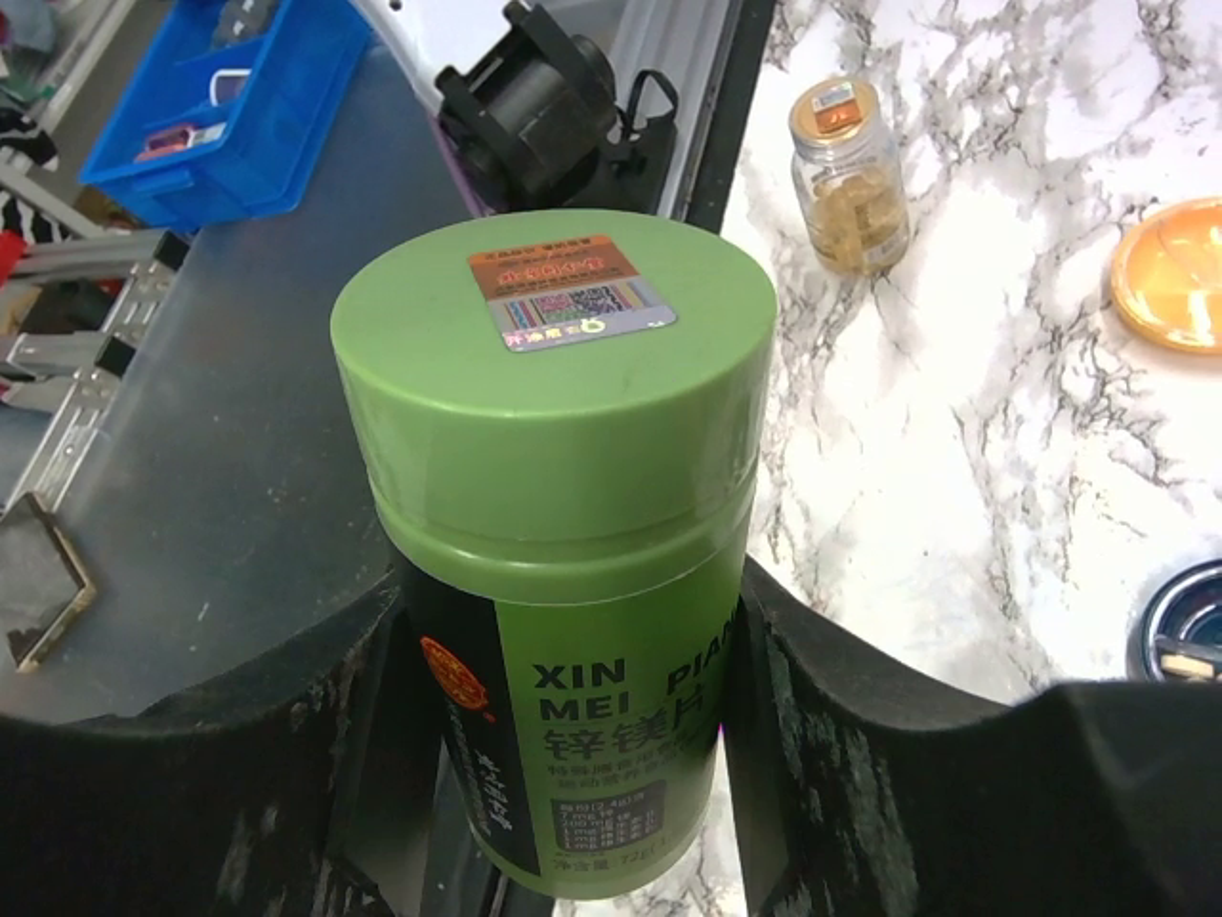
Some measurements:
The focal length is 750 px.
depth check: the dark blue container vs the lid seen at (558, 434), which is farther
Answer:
The dark blue container.
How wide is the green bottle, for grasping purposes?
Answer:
About 43mm.
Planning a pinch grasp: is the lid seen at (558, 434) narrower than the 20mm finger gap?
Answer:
Nope.
